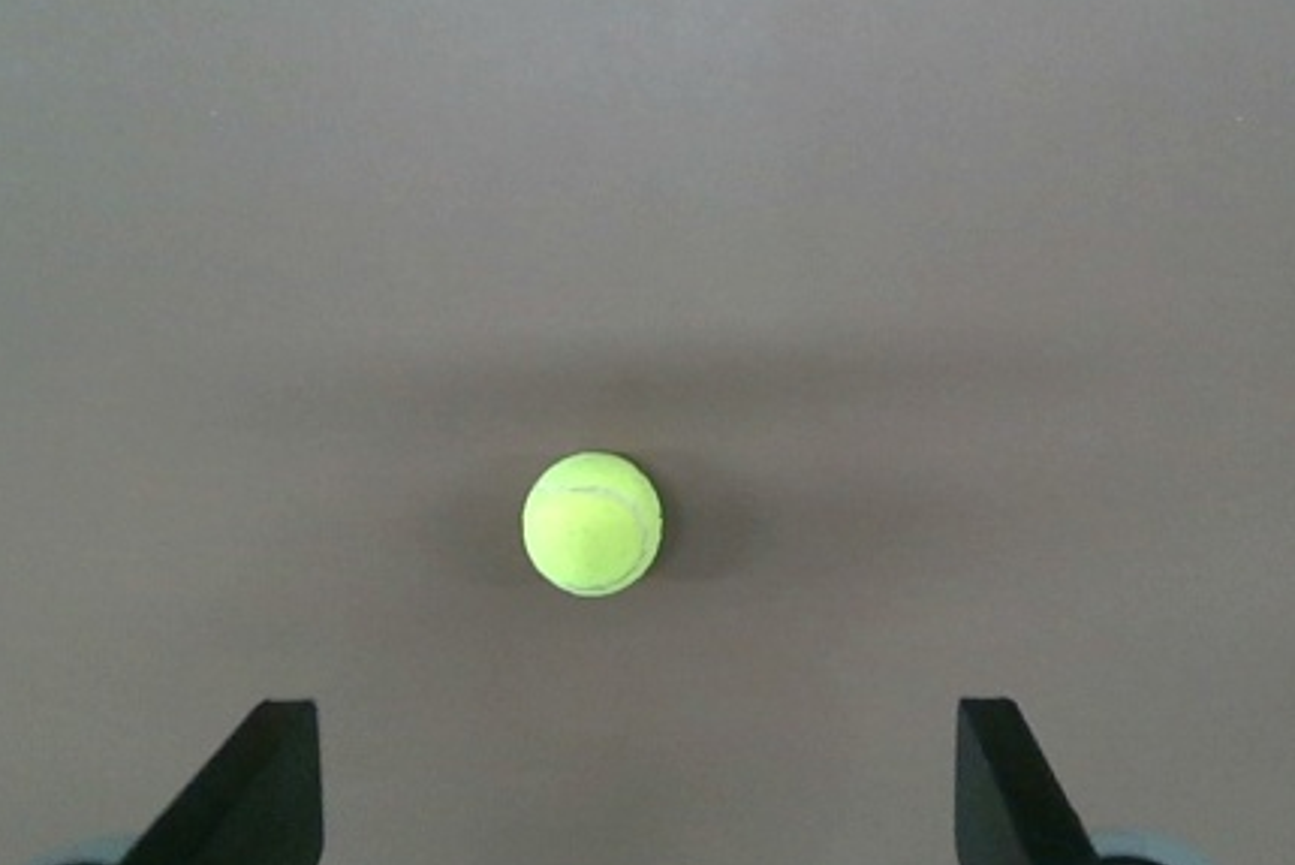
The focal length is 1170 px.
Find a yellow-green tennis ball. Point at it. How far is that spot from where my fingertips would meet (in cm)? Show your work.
Where the fingertips would meet: at (640, 732), depth ≈ 16.4 cm
Yellow-green tennis ball: at (594, 519), depth ≈ 54.1 cm
Ahead = object depth − fingertip depth = 54.1 − 16.4 = 37.7 cm
Right of the fingertips ≈ -4.5 cm
Down from the fingertips ≈ 4.4 cm
Distance = √(ahead² + right² + down²) = √(37.7² + (-4.5)² + 4.4²) = 38.2 cm
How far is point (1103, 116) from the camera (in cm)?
56.5
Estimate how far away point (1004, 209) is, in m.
0.572
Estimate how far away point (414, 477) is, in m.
0.589
